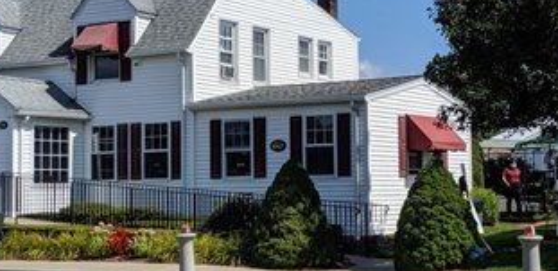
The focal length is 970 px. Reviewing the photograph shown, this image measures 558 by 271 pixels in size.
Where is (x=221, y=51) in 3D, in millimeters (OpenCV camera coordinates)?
(-1530, -2267, 26405)

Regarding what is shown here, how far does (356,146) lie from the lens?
2247cm

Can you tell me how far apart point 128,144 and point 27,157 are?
2.57m

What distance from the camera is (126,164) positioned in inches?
1040

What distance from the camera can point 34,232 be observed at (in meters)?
22.1

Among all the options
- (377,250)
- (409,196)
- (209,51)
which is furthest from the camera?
(209,51)

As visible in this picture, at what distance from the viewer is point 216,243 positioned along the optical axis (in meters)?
19.1

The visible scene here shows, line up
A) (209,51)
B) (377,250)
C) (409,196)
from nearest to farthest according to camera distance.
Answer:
1. (409,196)
2. (377,250)
3. (209,51)

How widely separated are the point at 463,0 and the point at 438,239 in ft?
13.2

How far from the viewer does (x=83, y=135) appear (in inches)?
1077

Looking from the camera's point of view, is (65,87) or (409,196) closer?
(409,196)

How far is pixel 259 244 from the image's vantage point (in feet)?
58.4

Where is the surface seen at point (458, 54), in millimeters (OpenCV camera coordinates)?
(3056, -1381, 16353)

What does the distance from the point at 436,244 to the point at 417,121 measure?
818 centimetres

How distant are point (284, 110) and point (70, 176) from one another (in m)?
6.92

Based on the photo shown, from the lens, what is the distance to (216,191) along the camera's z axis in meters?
24.8

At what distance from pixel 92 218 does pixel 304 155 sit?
5.55 metres

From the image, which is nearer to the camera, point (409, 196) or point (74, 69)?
point (409, 196)

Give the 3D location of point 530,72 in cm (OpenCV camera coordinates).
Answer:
(412, -104, 1564)

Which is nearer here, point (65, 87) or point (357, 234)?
point (357, 234)

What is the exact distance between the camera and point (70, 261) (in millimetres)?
20498

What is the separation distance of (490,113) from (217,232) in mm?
7343

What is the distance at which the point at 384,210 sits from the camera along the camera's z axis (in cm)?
2263
